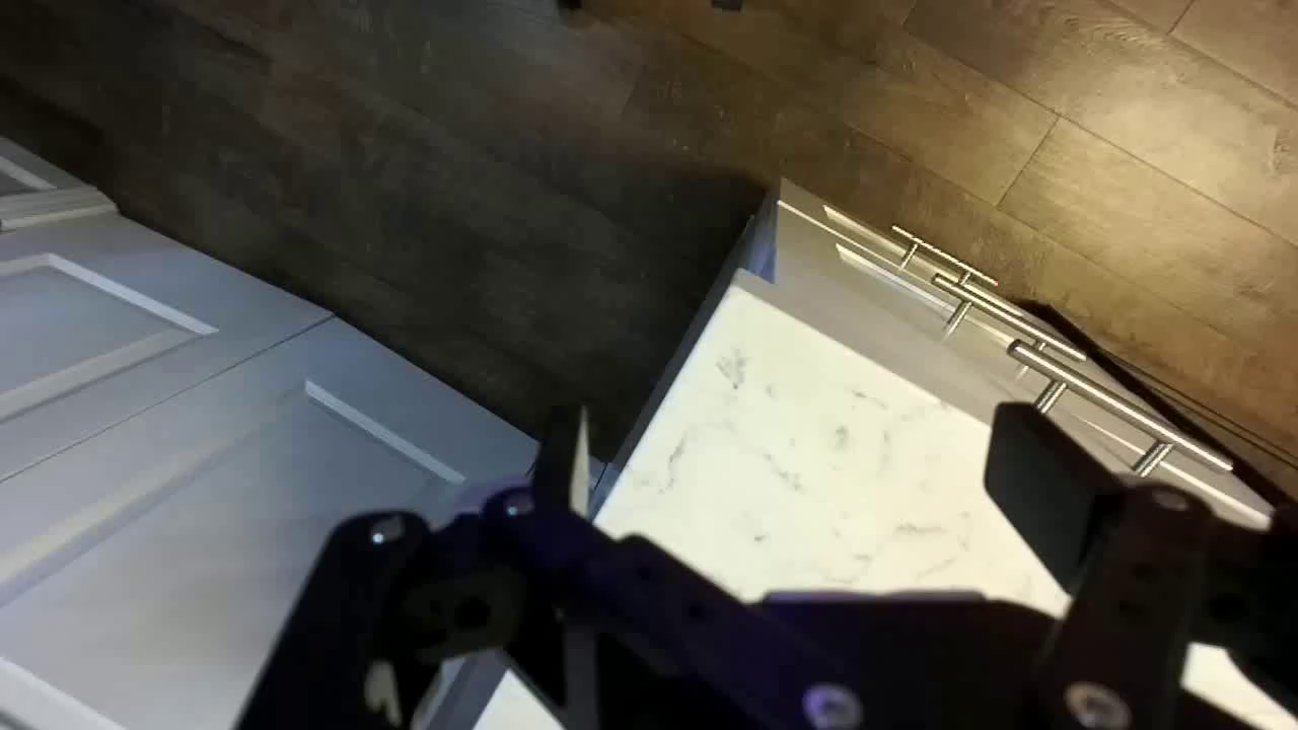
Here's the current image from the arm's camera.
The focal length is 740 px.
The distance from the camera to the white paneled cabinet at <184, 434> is 0.994 m.
